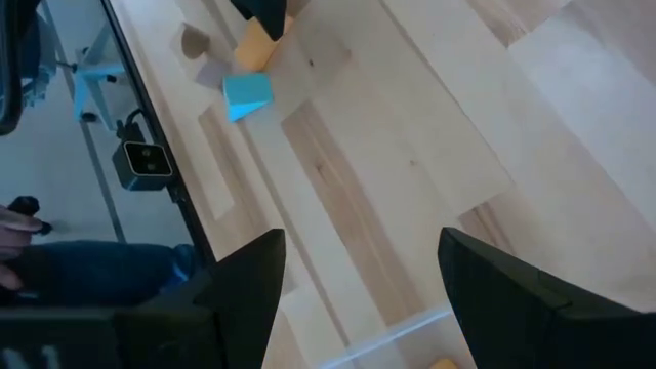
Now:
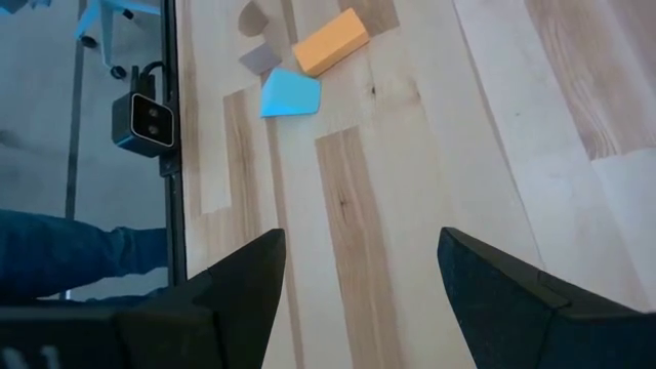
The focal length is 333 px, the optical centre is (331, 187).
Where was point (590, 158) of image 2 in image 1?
[506, 46]
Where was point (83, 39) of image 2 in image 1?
[83, 116]
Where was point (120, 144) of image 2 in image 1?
[130, 187]
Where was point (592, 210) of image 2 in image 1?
[520, 92]
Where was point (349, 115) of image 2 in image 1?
[299, 92]
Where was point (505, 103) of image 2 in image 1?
[421, 27]
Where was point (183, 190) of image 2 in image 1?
[195, 207]
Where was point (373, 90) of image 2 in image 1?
[311, 62]
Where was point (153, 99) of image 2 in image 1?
[143, 142]
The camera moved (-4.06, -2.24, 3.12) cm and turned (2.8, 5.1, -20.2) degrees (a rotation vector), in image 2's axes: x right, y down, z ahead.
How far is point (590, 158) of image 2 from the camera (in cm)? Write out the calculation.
Match in image 1: (506, 46)
Lens distortion: small
With the camera's turn undone = (506, 46) rotated by (-2.8, -5.1, 20.2) degrees = (500, 130)
Disparity in x = 500 - 590 = -90 px
Pixels from centre = 500 - 331 = 169 px
Depth = (focal length * move right - pixels from centre * move ahead) / disparity = (333 * (-4.06) - 169 * 3.12) / (-90) = (-1351.98 - 527.28) / (-90) = -1879.26 / (-90) = 20.9 cm
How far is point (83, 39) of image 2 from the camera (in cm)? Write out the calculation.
Match in image 1: (83, 116)
Lens distortion: small
With the camera's turn undone = (83, 116) rotated by (-2.8, -5.1, 20.2) degrees = (79, 38)
Disparity in x = 79 - 83 = -4 px, too small to triangulate
Depth: about 186.3 cm
